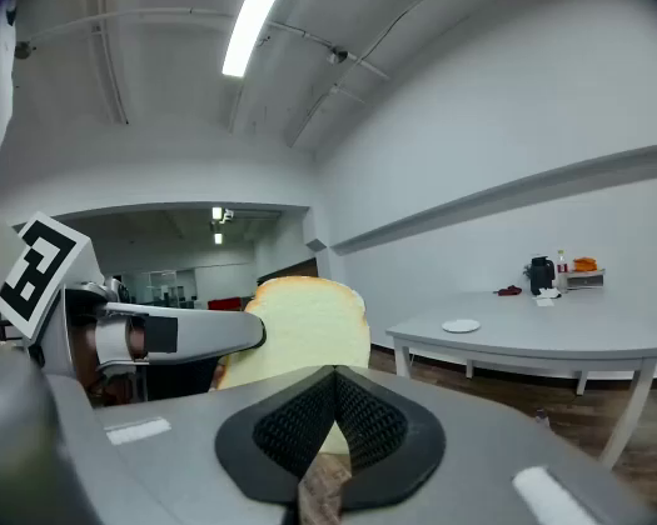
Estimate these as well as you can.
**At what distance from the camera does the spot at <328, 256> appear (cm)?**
Estimated at 254.0 centimeters.

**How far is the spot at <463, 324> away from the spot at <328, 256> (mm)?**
Roughly 2007 millimeters in a straight line.

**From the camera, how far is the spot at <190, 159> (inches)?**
Roughly 71.8 inches.

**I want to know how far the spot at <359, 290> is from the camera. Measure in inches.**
Estimated at 91.2 inches.

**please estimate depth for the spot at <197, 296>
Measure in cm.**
Looks like 519.7 centimeters.

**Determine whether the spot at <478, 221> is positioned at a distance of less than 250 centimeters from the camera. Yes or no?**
yes

